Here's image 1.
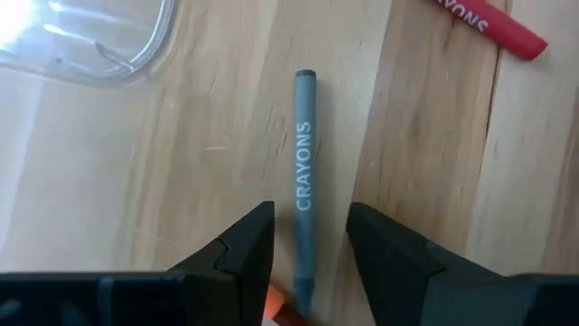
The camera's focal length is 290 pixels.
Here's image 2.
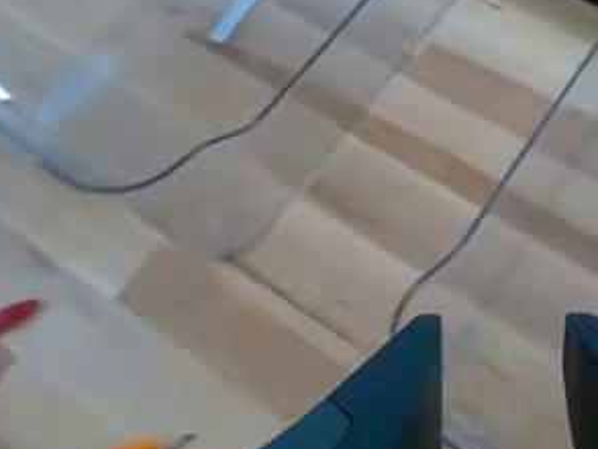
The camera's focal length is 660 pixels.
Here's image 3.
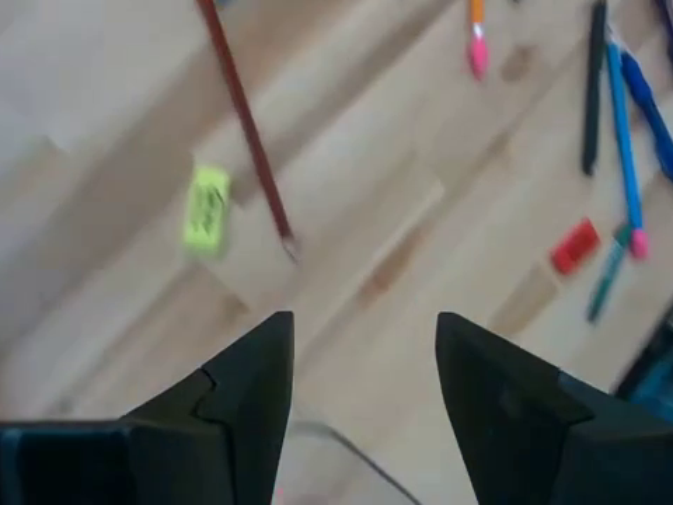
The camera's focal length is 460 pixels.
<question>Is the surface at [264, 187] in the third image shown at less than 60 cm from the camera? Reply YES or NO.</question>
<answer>YES.</answer>
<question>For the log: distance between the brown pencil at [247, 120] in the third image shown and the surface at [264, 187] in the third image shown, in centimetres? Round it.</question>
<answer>4 cm.</answer>
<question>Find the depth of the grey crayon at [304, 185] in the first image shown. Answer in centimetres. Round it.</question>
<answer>10 cm.</answer>
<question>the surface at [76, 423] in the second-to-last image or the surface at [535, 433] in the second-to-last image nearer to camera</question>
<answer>The surface at [535, 433] in the second-to-last image.</answer>
